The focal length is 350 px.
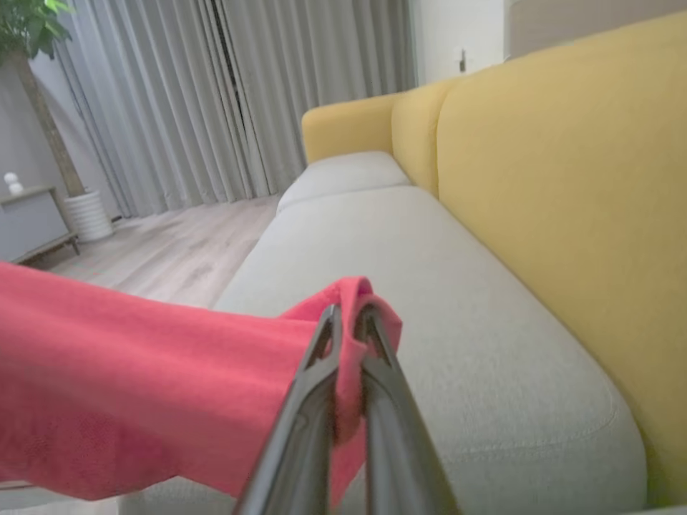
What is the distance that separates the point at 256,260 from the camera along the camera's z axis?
0.819 metres

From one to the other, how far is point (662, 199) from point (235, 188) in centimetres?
339.5

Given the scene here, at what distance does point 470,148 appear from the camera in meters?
0.890

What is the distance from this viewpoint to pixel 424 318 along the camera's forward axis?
0.469 m

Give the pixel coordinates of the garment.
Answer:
[66, 400]

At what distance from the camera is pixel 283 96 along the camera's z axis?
122.87 inches

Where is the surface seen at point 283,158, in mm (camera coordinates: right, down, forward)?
(-551, -899, 3299)

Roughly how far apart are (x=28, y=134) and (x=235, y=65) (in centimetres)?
164.2

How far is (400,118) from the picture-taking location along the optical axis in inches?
75.91

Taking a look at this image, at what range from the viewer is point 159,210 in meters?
3.466

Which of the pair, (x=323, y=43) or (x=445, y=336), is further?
(x=323, y=43)

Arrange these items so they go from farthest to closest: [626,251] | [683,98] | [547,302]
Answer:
[547,302]
[626,251]
[683,98]

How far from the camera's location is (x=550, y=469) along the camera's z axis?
0.296m

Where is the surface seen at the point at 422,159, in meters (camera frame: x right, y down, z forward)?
(0.303, -0.375, 1.384)

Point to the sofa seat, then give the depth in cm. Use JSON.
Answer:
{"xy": [459, 322], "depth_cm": 45.4}

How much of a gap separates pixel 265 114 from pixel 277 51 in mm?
493

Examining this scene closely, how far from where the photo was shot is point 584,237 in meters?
0.443

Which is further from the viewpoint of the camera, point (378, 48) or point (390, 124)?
point (378, 48)

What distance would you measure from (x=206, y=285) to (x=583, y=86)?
1.530m
